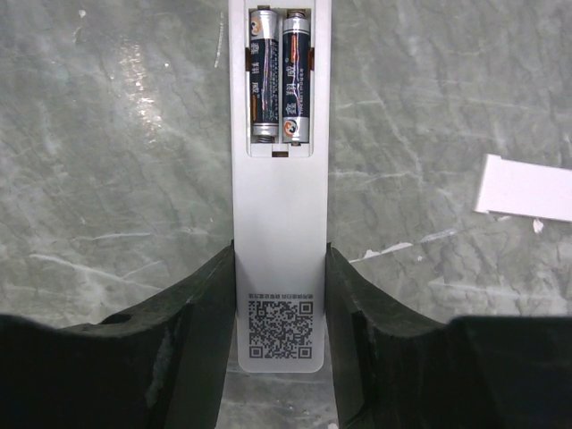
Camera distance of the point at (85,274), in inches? 5.8
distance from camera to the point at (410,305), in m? 0.169
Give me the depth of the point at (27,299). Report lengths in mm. 147
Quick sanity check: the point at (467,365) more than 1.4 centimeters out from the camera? Yes.
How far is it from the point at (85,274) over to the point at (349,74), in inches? 5.5
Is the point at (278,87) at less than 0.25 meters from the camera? Yes.
